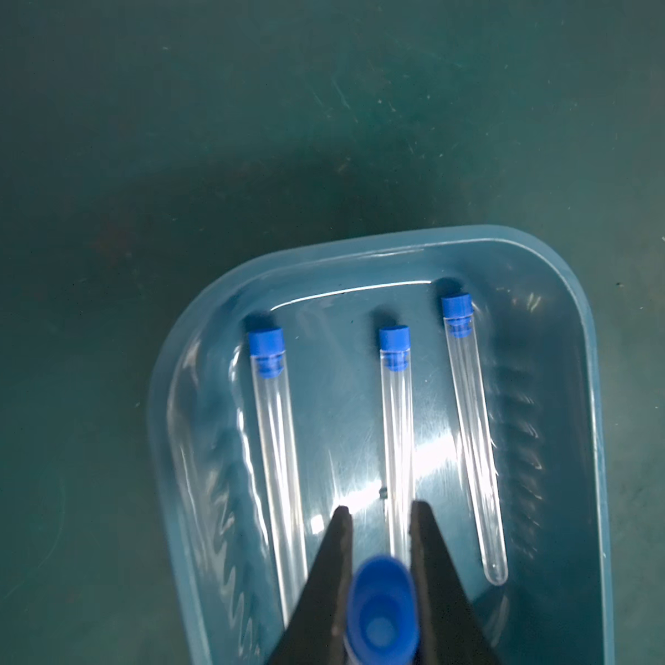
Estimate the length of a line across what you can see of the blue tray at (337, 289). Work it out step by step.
Real size ~ 16.3 cm
Opposite edges: (157, 470), (601, 441)
Apparent size = sqrt((601 - 157)**2 + (470 - 441)**2) = 445 px
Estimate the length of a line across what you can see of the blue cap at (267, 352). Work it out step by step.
Real size ~ 2.1 cm
Opposite edges: (264, 330), (271, 377)
Apparent size = sqrt((271 - 264)**2 + (377 - 330)**2) = 48 px
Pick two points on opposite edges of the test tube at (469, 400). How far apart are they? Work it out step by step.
Real size ~ 16.4 cm
Opposite edges: (454, 295), (497, 584)
Apparent size = sqrt((497 - 454)**2 + (584 - 295)**2) = 292 px
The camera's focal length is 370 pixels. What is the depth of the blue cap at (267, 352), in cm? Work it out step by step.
Distance from the camera = focal length * real size / apparent size = 370 * 2.1 / 48 = 16.2 cm
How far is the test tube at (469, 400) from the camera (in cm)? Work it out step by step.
Distance from the camera = focal length * real size / apparent size = 370 * 16.4 / 292 = 20.8 cm
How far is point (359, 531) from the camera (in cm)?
19.6
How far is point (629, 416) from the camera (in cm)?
24.2
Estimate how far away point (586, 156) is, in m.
0.217
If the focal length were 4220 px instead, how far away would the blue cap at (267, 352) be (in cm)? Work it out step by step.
Distance from the camera = focal length * real size / apparent size = 4220 * 2.1 / 48 = 184.6 cm
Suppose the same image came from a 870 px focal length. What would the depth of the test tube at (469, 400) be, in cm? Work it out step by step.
Distance from the camera = focal length * real size / apparent size = 870 * 16.4 / 292 = 48.9 cm
